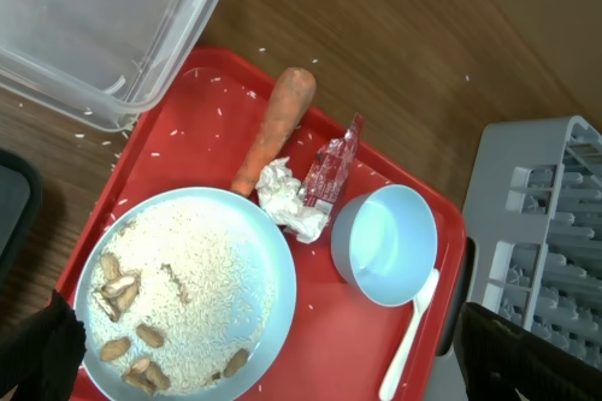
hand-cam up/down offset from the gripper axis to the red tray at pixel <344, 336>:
Down 24.9 centimetres
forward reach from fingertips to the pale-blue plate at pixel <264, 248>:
22.3 centimetres
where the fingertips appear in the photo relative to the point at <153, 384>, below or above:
Above
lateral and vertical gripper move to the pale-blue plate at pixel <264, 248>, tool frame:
Left 0.4 centimetres, then down 13.6 centimetres
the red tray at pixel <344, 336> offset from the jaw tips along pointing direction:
22.6 centimetres
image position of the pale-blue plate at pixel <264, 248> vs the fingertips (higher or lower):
Higher
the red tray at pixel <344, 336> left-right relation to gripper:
Right
